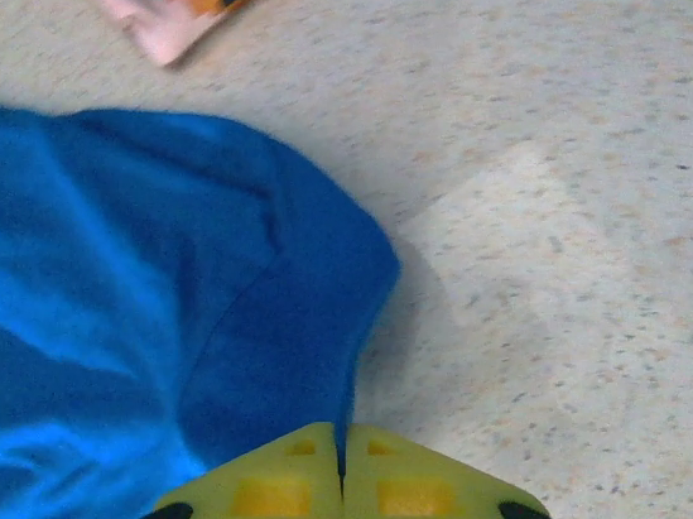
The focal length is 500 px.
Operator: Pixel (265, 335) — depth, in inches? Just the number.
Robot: 9.3
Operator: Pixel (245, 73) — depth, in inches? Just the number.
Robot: 10.6
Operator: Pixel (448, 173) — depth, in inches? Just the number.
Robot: 9.2
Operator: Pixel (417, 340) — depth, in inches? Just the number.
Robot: 9.1
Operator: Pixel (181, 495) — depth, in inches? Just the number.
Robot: 2.6
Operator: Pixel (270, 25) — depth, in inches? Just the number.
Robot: 10.6
